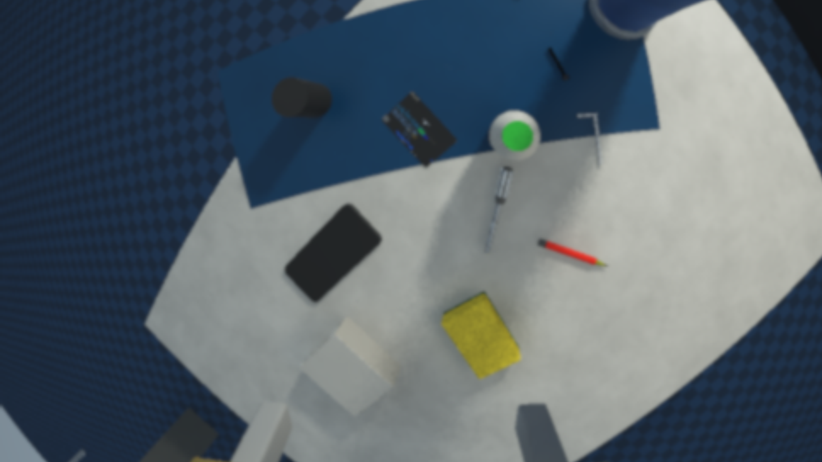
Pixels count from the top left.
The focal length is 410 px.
how far till the fingertips are even with the sponge at (481, 335)
Answer in inches.
=> The forward distance from the fingertips along the gripper's pointing direction to the sponge at (481, 335) is 14.5 inches.
how far till the fingertips are even with the screwdriver at (500, 201)
Answer in inches.
=> The forward distance from the fingertips along the gripper's pointing direction to the screwdriver at (500, 201) is 15.1 inches.
how far till the fingertips are even with the phone at (333, 252)
Answer in inches.
=> The forward distance from the fingertips along the gripper's pointing direction to the phone at (333, 252) is 16.5 inches.
